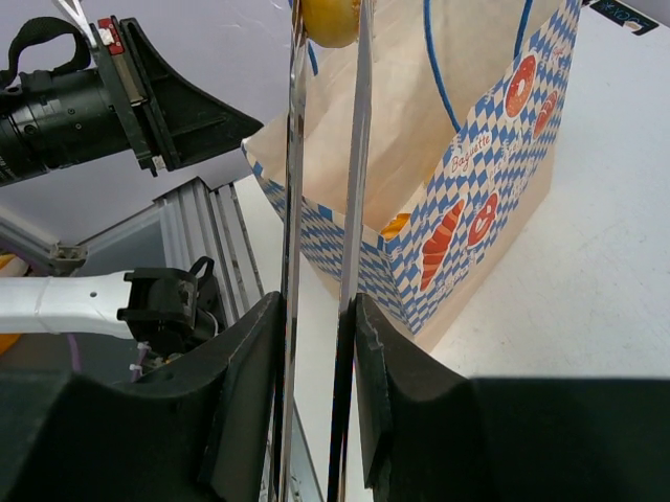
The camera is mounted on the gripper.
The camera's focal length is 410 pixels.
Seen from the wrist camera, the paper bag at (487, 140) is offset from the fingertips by one hundred seventeen millimetres to the right.
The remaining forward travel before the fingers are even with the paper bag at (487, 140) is one hundred seventy-six millimetres.
